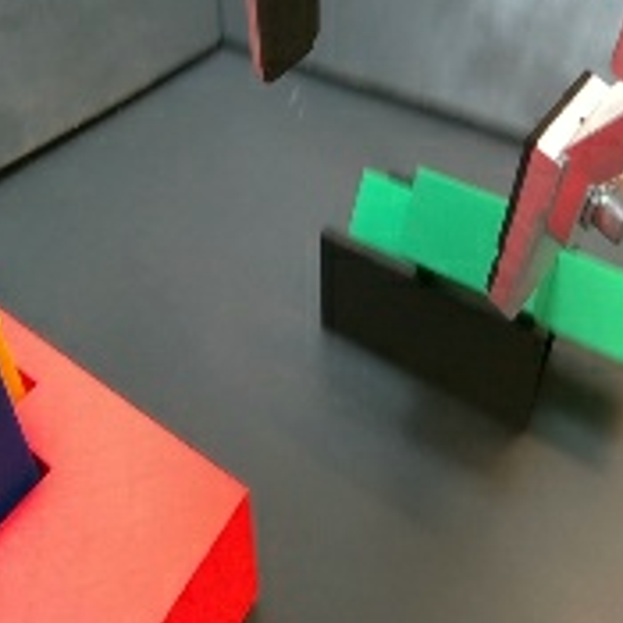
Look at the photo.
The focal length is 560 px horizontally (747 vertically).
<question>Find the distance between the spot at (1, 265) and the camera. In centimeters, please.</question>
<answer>From the viewpoint of this photo, the spot at (1, 265) is 36.8 centimetres away.</answer>
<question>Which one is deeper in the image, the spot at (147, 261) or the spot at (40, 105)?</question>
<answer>Between the spot at (40, 105) and the spot at (147, 261), the object deeper in the scene is the spot at (40, 105).</answer>
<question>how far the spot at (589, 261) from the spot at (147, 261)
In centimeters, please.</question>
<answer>From the spot at (589, 261) to the spot at (147, 261) it is 26.2 centimetres.</answer>
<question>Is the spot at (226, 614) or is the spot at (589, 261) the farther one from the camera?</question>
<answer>Between the spot at (226, 614) and the spot at (589, 261), the object deeper in the scene is the spot at (589, 261).</answer>
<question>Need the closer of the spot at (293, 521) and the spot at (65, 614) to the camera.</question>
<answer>Between the spot at (293, 521) and the spot at (65, 614), the one more in the foreground is the spot at (65, 614).</answer>
